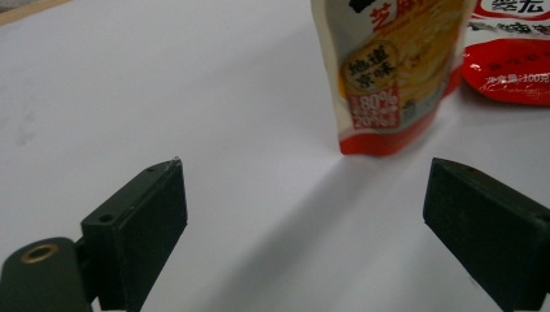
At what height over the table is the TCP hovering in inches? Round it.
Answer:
Approximately 2 inches.
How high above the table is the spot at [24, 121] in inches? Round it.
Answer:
Approximately 0 inches.
